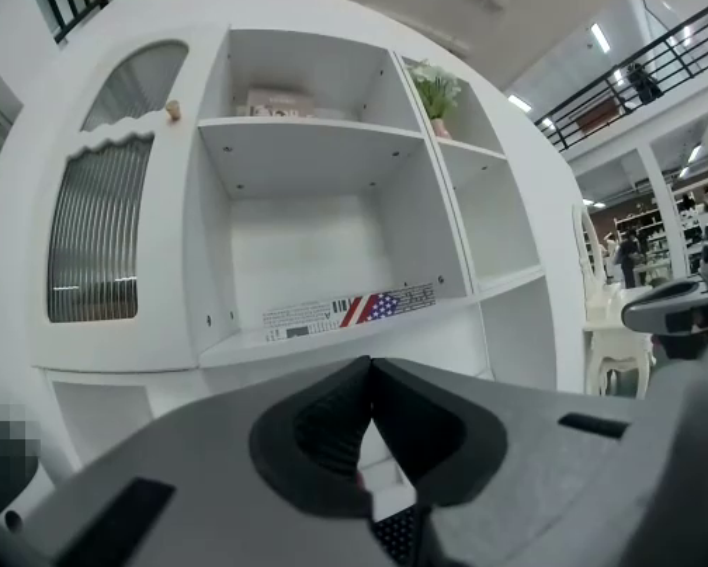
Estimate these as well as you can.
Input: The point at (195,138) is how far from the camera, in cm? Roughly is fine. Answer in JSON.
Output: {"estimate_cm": 21}
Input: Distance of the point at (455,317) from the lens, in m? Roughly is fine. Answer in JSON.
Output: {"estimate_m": 0.60}
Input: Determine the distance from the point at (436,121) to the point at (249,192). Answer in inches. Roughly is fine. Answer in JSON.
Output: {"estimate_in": 20}
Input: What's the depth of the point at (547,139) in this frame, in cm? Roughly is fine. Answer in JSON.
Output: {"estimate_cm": 114}
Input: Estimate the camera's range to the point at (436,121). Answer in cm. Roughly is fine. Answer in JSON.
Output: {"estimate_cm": 43}
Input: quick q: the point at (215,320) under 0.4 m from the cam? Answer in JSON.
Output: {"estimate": true}
